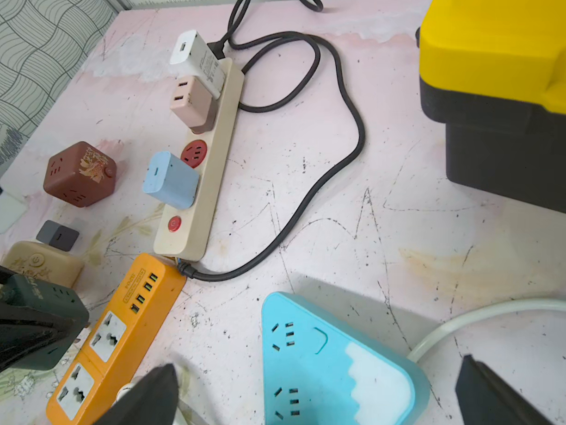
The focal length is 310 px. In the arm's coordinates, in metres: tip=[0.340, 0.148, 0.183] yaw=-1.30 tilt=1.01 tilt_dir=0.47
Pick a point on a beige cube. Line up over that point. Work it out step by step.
Beige cube: at (37, 264)
Where the gripper would land: (371, 387)
Gap right in the picture: about -0.360 m
Gap up in the picture: about 0.111 m
Picture right, in the arm's axes = (cos(yaw), sin(yaw)) = (cos(-1.30), sin(-1.30)) = (0.267, -0.964)
Picture up, in the arm's axes = (-sin(yaw), cos(yaw)) = (0.964, 0.267)
Move = gap right * picture right + gap up * picture up = -0.360 * (0.267, -0.964) + 0.111 * (0.964, 0.267) = (0.011, 0.377) m
Goal = tip + move = (0.340, 0.148) + (0.011, 0.377) = (0.351, 0.525) m
Length of the move = sqrt(0.011^2 + 0.377^2) = 0.377 m
Lined up before the move (within 0.02 m)? 0.377 >= 0.02, so no
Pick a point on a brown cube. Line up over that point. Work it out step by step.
Brown cube: at (80, 173)
Where the gripper would land: (371, 387)
Gap right in the picture: about -0.348 m
Gap up in the picture: about 0.220 m
Picture right, in the arm's axes = (cos(yaw), sin(yaw)) = (cos(-1.30), sin(-1.30)) = (0.267, -0.964)
Picture up, in the arm's axes = (-sin(yaw), cos(yaw)) = (0.964, 0.267)
Move = gap right * picture right + gap up * picture up = -0.348 * (0.267, -0.964) + 0.220 * (0.964, 0.267) = (0.119, 0.394) m
Goal = tip + move = (0.340, 0.148) + (0.119, 0.394) = (0.459, 0.542) m
Length of the move = sqrt(0.119^2 + 0.394^2) = 0.412 m
Lined up before the move (within 0.02 m)? 0.412 >= 0.02, so no
